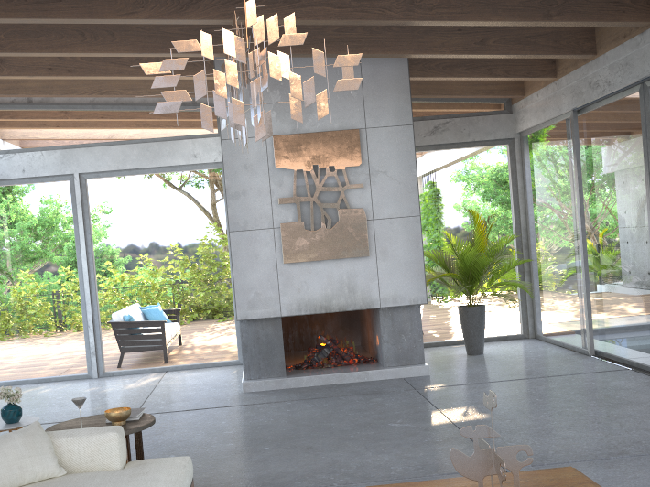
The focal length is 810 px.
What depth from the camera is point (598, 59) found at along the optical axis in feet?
27.0

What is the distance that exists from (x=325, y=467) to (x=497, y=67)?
551 centimetres

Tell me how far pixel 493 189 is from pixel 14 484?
7981 millimetres

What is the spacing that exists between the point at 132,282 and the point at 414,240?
3986 mm

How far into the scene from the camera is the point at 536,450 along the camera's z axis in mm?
5481

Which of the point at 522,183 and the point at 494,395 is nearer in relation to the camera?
the point at 494,395

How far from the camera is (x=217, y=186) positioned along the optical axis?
1066cm

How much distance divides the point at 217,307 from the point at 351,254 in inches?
109

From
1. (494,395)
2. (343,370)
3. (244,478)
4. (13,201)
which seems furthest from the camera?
(13,201)

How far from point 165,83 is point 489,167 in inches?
331

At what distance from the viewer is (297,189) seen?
8.57 metres

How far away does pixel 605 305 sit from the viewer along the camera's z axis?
886cm

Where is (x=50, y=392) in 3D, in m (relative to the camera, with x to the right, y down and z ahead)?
(-3.30, 1.79, 9.58)

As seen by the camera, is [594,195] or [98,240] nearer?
[594,195]

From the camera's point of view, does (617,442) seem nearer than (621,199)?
Yes

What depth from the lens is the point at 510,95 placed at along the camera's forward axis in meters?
10.4

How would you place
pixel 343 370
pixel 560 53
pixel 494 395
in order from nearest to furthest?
1. pixel 494 395
2. pixel 560 53
3. pixel 343 370

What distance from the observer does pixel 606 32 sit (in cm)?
799

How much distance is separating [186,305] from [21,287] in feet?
7.07

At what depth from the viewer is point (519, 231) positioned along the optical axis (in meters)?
11.0

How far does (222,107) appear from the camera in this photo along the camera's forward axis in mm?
3057

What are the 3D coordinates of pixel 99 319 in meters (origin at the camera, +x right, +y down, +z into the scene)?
(-2.96, 0.99, 10.52)

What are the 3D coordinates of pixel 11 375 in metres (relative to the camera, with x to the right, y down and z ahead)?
(-4.11, 1.73, 10.43)
